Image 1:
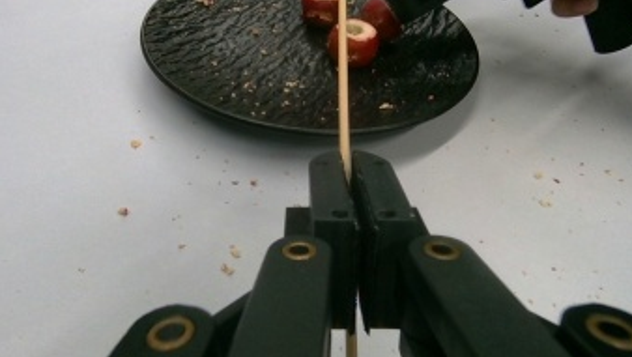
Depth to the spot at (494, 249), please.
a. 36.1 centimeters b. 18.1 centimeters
b. 18.1 centimeters
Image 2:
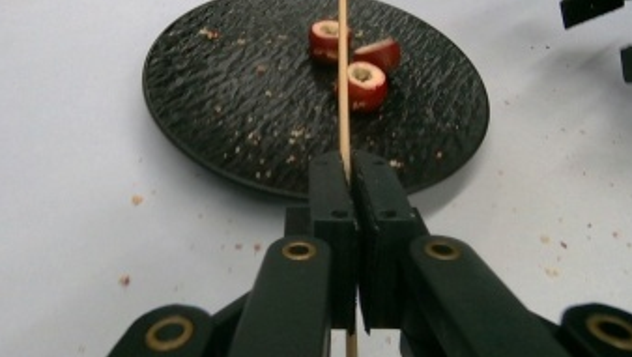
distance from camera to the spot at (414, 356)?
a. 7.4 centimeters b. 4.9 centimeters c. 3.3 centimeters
a. 7.4 centimeters
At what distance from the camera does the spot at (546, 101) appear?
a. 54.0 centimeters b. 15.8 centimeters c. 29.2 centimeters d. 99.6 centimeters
c. 29.2 centimeters
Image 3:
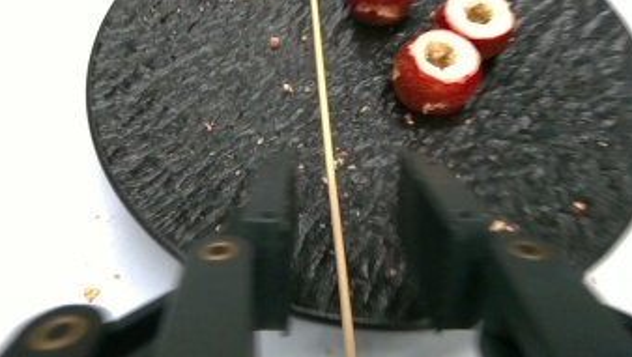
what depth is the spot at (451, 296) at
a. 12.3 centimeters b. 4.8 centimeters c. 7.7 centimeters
c. 7.7 centimeters
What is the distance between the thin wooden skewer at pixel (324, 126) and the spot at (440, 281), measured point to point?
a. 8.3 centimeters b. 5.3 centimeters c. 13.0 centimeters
a. 8.3 centimeters
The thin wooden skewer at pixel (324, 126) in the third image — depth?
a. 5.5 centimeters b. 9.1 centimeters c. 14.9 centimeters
c. 14.9 centimeters
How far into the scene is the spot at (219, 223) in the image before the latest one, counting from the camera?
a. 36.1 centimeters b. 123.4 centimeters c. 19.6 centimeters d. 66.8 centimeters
c. 19.6 centimeters
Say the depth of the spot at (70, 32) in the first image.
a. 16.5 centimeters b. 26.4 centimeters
b. 26.4 centimeters
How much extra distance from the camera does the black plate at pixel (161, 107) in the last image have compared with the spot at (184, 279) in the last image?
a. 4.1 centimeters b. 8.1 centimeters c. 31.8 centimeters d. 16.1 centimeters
b. 8.1 centimeters
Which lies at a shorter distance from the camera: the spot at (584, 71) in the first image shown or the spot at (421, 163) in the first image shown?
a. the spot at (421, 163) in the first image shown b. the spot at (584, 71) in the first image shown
a. the spot at (421, 163) in the first image shown
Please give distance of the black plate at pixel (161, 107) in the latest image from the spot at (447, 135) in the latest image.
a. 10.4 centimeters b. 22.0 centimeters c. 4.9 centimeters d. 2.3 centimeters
a. 10.4 centimeters
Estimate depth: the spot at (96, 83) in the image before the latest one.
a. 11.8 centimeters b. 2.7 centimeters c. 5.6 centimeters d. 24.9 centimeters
d. 24.9 centimeters
